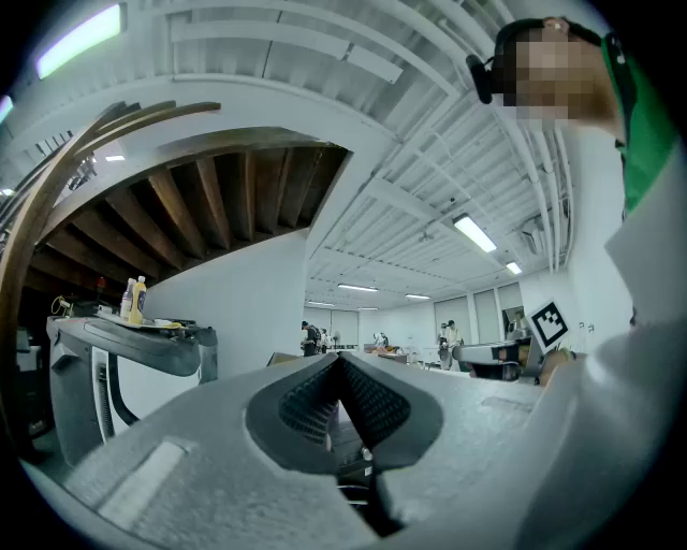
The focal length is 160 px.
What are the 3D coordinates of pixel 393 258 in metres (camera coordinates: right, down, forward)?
(1.042, -0.293, 3.178)

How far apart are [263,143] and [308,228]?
4.736 ft

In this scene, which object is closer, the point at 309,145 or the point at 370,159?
the point at 309,145

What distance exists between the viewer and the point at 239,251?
167.8 centimetres

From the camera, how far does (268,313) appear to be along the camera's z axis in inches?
66.64

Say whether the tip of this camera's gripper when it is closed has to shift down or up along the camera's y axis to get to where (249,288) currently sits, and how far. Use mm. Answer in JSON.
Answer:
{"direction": "down", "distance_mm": 119}

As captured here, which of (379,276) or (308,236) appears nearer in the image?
(308,236)

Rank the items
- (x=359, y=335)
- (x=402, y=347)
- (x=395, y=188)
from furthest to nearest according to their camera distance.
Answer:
(x=359, y=335)
(x=402, y=347)
(x=395, y=188)

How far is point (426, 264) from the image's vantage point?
132.40 inches

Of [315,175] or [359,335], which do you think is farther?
[359,335]

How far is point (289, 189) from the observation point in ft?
4.644

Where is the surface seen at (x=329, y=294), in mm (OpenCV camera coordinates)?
(-372, 645, 4695)

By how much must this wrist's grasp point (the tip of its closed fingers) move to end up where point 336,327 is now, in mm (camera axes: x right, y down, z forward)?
(-174, 1688, 4934)

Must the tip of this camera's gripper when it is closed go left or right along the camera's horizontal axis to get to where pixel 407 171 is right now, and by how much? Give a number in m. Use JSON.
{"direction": "right", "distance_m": 0.651}

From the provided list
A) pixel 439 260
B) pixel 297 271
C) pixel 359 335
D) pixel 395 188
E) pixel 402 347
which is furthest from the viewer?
pixel 359 335

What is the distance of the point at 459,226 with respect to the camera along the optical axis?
156.4 cm

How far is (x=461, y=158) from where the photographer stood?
1.158m

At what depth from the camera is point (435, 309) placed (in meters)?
4.892

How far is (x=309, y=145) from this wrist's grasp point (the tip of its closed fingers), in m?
1.242

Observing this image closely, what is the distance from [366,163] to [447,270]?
3.465 m

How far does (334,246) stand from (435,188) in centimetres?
185.1

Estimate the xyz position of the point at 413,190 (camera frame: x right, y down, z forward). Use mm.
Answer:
(822, -939, 1647)

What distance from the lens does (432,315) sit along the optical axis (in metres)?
4.705

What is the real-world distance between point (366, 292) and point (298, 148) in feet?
12.851

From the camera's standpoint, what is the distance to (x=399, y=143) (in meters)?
0.938

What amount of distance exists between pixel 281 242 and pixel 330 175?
1006 mm

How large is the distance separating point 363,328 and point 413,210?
4.738m
